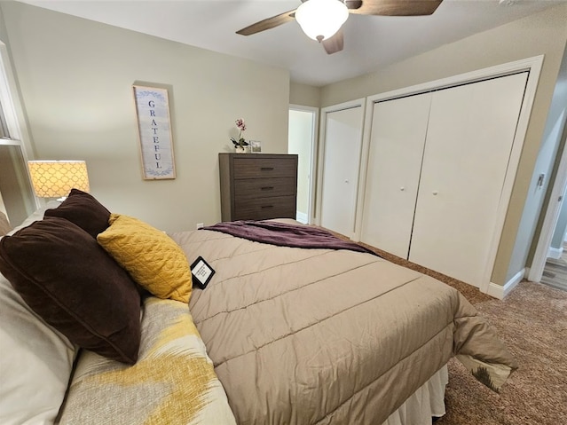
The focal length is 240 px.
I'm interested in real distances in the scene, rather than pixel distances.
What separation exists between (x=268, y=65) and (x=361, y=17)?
4.73ft

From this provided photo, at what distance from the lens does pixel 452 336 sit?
115 centimetres

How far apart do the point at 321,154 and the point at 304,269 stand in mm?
3117

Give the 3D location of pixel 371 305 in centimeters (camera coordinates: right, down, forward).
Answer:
(37, 40, 101)

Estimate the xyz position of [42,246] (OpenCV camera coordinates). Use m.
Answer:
(-0.58, 0.08, 0.56)

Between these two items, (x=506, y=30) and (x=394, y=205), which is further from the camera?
(x=394, y=205)

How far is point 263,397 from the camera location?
2.13 ft

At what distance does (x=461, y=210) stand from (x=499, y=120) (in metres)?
0.88

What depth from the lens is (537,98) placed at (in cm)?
190

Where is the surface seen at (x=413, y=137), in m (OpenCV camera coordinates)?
(1.53, -0.89, 2.77)

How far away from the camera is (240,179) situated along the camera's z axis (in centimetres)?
279

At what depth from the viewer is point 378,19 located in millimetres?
1963

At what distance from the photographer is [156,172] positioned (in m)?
2.60

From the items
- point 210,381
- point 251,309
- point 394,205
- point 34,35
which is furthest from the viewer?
point 394,205

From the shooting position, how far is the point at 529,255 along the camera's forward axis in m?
2.53

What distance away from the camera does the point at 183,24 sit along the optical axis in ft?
7.06

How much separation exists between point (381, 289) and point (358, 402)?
1.58 ft

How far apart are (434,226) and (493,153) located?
899mm

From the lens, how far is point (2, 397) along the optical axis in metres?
0.43

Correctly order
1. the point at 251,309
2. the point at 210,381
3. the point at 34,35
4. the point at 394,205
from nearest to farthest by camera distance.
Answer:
1. the point at 210,381
2. the point at 251,309
3. the point at 34,35
4. the point at 394,205

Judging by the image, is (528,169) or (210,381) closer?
(210,381)

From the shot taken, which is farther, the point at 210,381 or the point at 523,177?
the point at 523,177

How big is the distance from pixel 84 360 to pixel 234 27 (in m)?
2.63
